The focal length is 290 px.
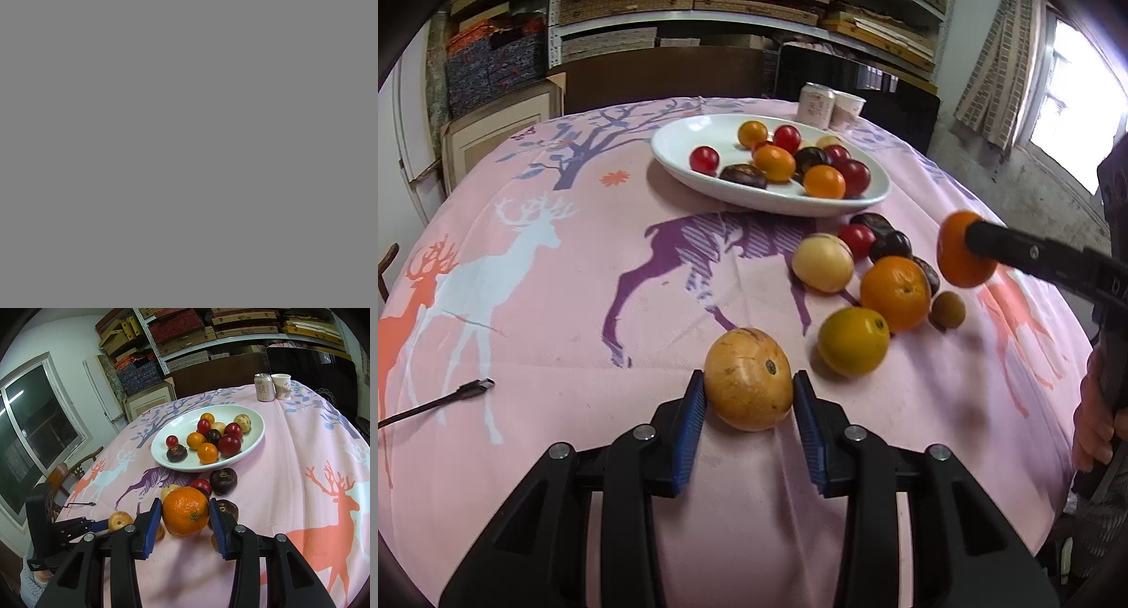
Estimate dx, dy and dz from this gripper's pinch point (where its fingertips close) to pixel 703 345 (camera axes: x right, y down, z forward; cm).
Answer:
(-2.4, -1.5, 2.2)

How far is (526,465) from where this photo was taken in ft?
0.29

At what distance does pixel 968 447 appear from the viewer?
0.398ft

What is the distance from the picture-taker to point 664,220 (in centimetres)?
21.7

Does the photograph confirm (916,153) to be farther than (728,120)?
Yes

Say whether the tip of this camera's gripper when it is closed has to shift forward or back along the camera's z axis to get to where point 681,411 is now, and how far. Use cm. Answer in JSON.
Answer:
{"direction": "back", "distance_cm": 3.9}

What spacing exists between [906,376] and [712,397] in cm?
11.8

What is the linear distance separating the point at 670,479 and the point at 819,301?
0.14 m

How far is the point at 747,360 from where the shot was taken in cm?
10.9

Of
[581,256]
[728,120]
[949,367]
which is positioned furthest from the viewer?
[728,120]

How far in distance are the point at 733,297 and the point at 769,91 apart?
4.049 feet

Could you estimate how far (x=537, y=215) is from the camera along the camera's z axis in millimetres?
205

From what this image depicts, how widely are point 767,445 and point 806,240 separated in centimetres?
12.5

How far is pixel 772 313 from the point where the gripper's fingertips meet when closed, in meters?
0.05

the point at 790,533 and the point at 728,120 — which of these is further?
the point at 728,120

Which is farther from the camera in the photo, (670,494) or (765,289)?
(765,289)

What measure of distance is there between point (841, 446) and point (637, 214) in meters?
0.22

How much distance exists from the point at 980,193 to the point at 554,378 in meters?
1.82

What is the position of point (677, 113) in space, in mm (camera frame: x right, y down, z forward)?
(-131, -360, 429)

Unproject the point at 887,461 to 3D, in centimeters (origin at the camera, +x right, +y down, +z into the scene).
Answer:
(3.7, 4.1, 6.3)

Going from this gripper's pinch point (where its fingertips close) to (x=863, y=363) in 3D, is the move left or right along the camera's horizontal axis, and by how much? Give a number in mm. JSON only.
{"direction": "right", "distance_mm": 56}

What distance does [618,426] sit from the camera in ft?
0.38

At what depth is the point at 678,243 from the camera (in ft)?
0.66

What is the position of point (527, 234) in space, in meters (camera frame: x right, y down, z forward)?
(-0.190, -0.064, 0.188)

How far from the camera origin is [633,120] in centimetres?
39.3

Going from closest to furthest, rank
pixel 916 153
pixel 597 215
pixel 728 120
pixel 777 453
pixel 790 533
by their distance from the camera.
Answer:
pixel 790 533
pixel 777 453
pixel 597 215
pixel 728 120
pixel 916 153

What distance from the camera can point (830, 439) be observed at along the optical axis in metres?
0.08
